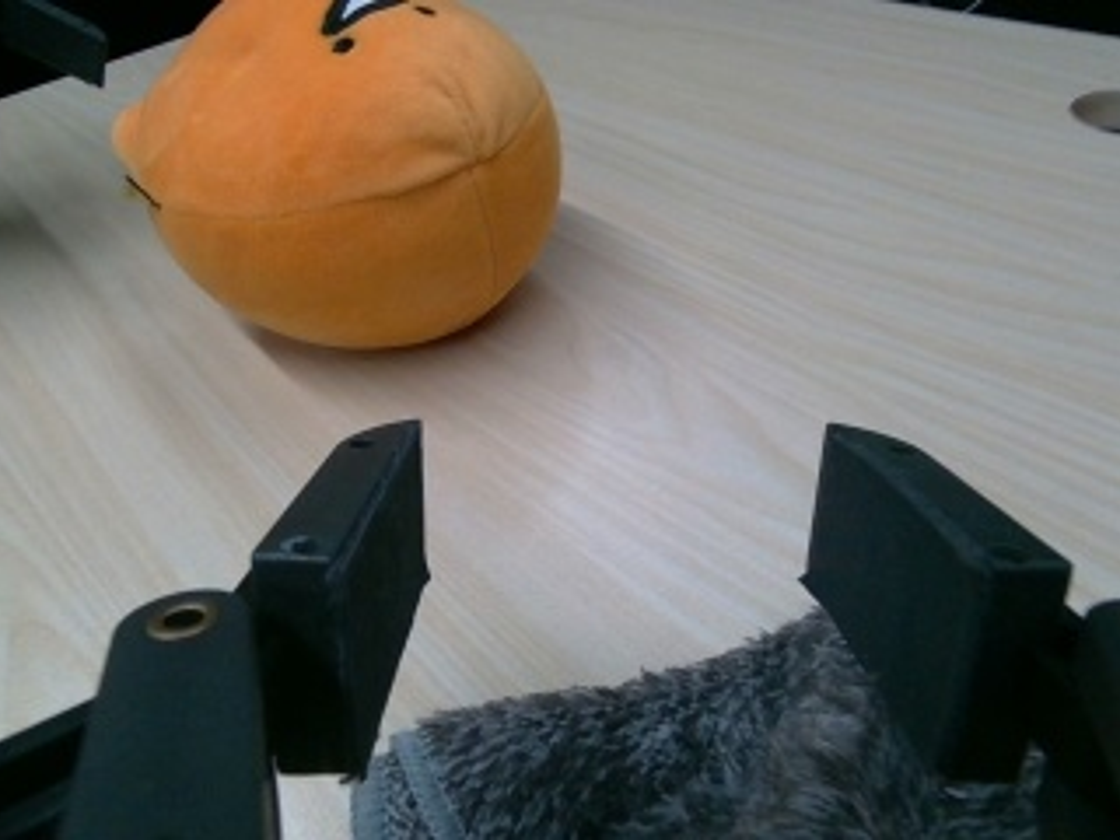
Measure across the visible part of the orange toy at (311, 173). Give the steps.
Physical size ~ 12.6 cm
Endpoints: (131, 173), (558, 173)
Size in the image = 558 - 131 = 427 px
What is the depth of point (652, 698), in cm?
14.0
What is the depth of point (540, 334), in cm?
26.2
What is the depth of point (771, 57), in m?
0.416
